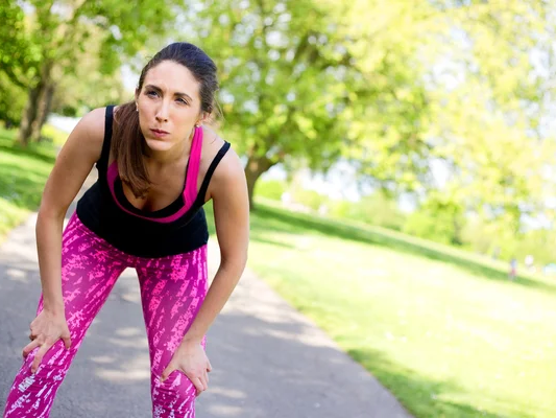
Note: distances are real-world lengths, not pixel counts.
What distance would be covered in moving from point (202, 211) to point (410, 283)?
1203cm

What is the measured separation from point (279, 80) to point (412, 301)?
11.2m

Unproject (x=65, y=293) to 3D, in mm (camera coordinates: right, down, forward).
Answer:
(-889, 351, 2809)

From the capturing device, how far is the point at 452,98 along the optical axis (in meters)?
21.1

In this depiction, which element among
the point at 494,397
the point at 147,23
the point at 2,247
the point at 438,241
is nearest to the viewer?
the point at 494,397

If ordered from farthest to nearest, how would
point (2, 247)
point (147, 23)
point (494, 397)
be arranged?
point (147, 23)
point (2, 247)
point (494, 397)

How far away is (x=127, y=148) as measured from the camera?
260 centimetres

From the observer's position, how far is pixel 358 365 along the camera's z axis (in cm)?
653

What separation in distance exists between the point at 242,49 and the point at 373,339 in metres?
15.5

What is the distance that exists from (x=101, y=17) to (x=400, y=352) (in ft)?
64.3

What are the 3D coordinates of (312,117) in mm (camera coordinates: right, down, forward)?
(1107, -2937, 21789)

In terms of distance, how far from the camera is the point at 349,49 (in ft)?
70.5

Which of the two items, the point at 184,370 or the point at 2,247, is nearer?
the point at 184,370

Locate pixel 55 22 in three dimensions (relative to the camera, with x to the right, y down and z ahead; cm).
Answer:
(-735, -616, 2225)

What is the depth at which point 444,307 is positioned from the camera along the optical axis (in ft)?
39.7

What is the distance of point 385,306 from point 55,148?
42.5m

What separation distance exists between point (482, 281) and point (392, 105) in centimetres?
671

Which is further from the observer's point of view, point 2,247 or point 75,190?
point 2,247

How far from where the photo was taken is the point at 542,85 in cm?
2260

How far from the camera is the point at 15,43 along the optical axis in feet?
72.8

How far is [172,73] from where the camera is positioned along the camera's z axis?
2.55 m

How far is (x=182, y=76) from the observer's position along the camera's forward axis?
2.56 m

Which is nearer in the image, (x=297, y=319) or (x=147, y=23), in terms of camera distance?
(x=297, y=319)
